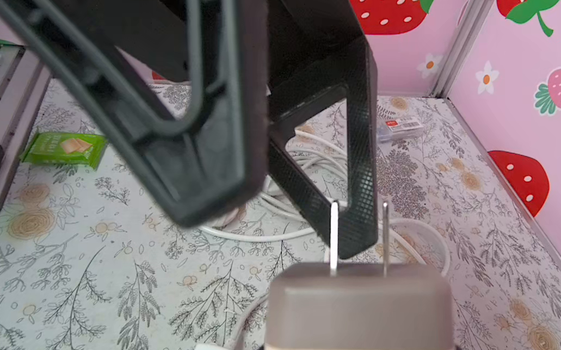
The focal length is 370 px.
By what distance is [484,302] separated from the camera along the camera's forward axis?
0.442 m

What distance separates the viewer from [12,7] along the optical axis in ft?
0.255

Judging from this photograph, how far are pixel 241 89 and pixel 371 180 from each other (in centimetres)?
7.4

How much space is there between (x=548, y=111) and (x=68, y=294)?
70.1cm

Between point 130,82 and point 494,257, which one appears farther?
point 494,257

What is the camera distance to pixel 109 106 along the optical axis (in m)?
0.073

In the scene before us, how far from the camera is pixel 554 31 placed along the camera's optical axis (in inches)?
20.65

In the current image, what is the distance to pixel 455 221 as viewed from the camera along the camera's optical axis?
20.83 inches

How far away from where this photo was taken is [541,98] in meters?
0.556

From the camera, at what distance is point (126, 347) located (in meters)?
0.386

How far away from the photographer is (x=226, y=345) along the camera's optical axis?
0.391 metres

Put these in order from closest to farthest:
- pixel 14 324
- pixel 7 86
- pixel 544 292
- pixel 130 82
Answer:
pixel 130 82, pixel 14 324, pixel 544 292, pixel 7 86

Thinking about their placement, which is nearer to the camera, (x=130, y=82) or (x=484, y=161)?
(x=130, y=82)

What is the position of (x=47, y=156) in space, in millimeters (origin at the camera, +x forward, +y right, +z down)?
(511, -270, -22)

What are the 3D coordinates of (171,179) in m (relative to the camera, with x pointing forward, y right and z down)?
(0.067, -0.017, 0.001)

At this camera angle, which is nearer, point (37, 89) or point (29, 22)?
point (29, 22)

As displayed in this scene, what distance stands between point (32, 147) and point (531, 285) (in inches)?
26.55

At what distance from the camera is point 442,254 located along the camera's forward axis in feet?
1.592

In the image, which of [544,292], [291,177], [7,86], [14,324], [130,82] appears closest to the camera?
[130,82]

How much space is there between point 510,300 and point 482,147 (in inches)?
13.05

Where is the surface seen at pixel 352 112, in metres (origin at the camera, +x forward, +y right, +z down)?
(0.136, 0.028, -0.022)

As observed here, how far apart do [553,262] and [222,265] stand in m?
0.484

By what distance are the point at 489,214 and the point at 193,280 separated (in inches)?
17.66
